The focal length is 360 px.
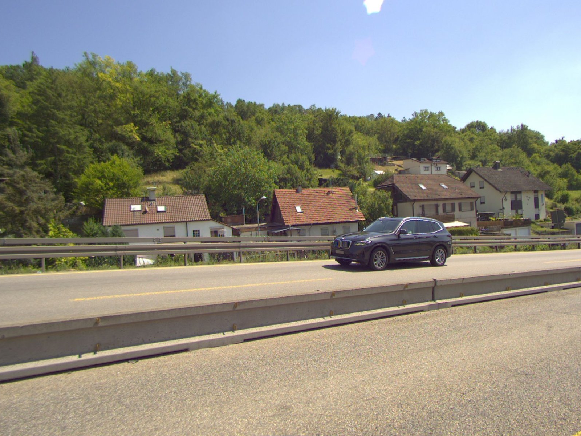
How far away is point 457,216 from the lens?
51502mm

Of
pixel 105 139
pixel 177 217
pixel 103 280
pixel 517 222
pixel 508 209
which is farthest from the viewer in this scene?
pixel 508 209

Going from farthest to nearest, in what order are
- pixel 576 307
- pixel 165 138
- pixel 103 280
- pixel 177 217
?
pixel 165 138, pixel 177 217, pixel 103 280, pixel 576 307

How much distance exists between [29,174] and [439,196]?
1829 inches

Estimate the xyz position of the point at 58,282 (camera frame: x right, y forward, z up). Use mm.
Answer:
(-5175, 7920, -1378)

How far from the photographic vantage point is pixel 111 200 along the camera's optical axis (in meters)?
39.7

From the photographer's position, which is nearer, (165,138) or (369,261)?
(369,261)

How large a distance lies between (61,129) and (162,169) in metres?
24.1

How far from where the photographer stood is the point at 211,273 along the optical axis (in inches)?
377

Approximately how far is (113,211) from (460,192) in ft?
149

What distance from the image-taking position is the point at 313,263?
458 inches

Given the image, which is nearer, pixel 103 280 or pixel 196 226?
pixel 103 280

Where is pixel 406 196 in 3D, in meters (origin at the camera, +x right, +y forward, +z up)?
(15.43, 47.65, 2.81)

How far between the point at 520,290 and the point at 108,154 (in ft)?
205

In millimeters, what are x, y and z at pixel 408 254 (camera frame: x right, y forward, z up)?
(3941, 11997, -1171)

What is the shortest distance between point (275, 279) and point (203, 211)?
3378 cm

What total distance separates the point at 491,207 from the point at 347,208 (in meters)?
35.2

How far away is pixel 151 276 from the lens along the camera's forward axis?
885cm

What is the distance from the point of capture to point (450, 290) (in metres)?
6.64

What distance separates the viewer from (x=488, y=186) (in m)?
65.9

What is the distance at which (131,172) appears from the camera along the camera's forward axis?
4664 centimetres

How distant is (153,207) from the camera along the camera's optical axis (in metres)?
39.9

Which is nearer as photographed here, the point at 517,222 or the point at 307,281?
the point at 307,281
